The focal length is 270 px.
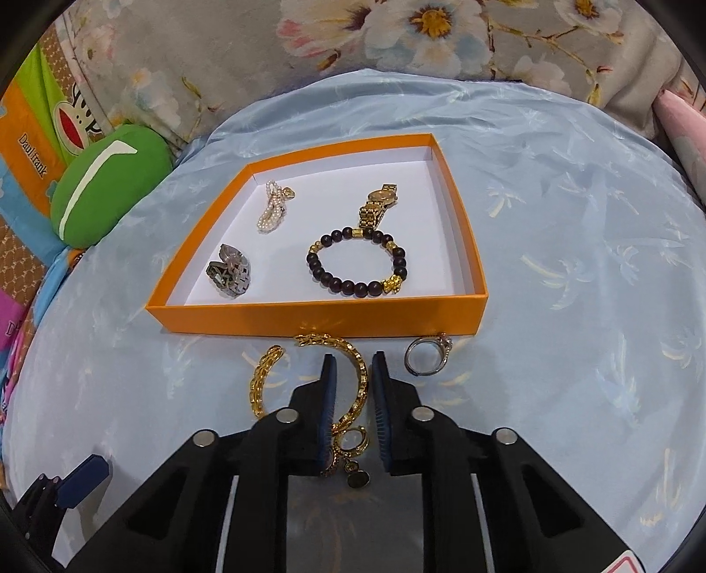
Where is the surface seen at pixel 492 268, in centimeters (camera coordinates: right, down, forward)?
(8.4, -1.7, 15.2)

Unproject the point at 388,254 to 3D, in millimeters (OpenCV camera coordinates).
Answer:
(21, -27, 175)

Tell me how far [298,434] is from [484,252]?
15.1 centimetres

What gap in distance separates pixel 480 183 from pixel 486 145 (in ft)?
0.301

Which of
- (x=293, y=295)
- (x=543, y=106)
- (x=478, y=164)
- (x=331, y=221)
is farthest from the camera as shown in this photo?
(x=543, y=106)

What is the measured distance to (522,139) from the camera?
0.243 metres

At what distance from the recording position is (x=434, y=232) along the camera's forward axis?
181 mm

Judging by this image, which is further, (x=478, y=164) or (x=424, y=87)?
(x=424, y=87)

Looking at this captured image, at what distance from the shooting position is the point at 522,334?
0.395ft

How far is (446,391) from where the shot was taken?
113mm

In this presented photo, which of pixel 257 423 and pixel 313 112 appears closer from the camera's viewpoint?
pixel 257 423

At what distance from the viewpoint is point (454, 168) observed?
0.235 meters

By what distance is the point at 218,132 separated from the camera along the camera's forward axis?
1.427 feet

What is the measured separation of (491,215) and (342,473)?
19.4 cm

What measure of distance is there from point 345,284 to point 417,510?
123 millimetres

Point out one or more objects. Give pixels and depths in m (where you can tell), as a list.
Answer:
- pearl strand (273, 207)
- gold watch (378, 204): 0.200 m
- dark bead bracelet (358, 260)
- silver watch (229, 269): 0.179 m
- gold chain bracelet (309, 374)
- orange box (318, 314): 0.126 m

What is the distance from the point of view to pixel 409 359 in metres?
0.127

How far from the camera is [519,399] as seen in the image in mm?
101
